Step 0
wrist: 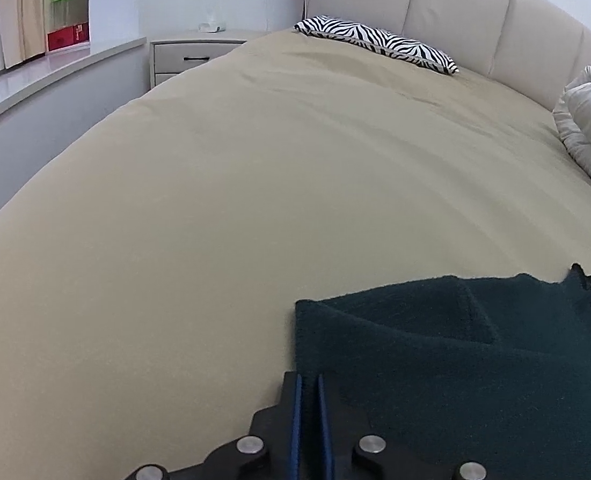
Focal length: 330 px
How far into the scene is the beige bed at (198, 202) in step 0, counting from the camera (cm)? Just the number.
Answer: 19.6
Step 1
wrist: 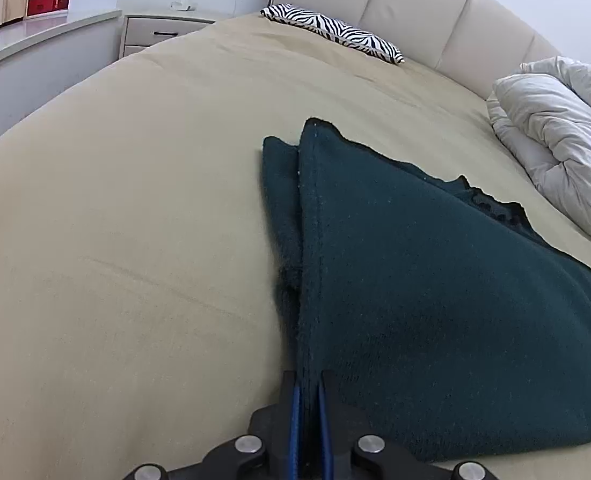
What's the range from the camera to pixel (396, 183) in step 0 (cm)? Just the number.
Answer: 24.8
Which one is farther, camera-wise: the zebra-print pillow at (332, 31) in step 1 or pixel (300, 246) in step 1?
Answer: zebra-print pillow at (332, 31) in step 1
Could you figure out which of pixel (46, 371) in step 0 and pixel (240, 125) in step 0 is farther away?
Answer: pixel (240, 125) in step 0
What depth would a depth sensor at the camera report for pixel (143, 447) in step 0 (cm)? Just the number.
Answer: 8.9
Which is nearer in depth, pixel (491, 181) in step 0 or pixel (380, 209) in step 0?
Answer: pixel (380, 209) in step 0
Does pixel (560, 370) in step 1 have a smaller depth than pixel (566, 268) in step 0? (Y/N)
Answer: Y
